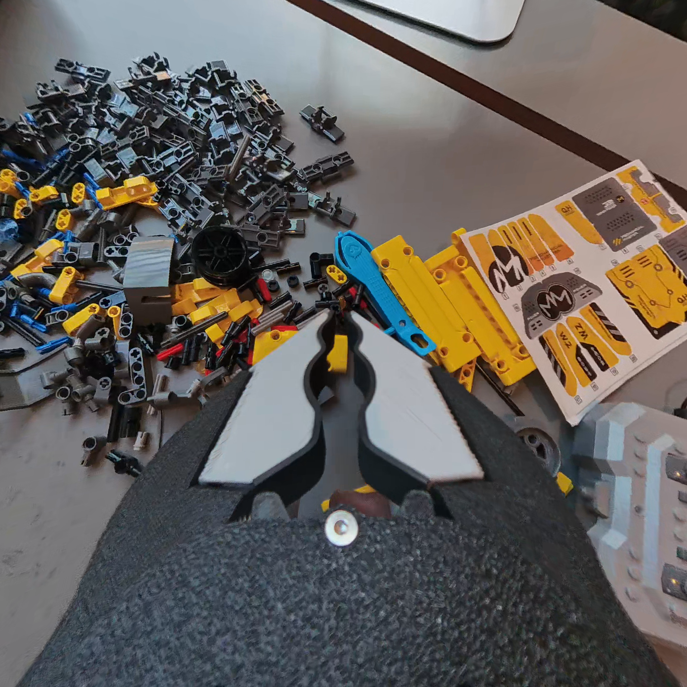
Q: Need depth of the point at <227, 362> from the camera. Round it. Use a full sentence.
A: Seen from the camera, the point at <227, 362> lies at a depth of 0.17m.
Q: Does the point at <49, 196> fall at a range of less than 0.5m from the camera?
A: yes
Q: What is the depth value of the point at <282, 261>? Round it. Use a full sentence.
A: The point at <282, 261> has a depth from the camera of 0.19m.
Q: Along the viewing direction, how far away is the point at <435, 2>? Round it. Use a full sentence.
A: The point at <435, 2> has a depth from the camera of 0.25m.
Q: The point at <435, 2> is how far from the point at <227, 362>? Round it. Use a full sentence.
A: The point at <227, 362> and the point at <435, 2> sit about 0.35m from each other.
